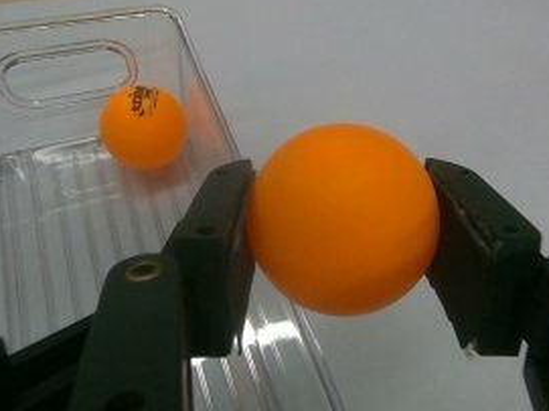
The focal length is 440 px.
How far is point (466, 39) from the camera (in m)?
0.322
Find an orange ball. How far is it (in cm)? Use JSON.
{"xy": [142, 122], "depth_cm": 19.3}
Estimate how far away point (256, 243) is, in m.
0.086
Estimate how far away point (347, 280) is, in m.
0.076
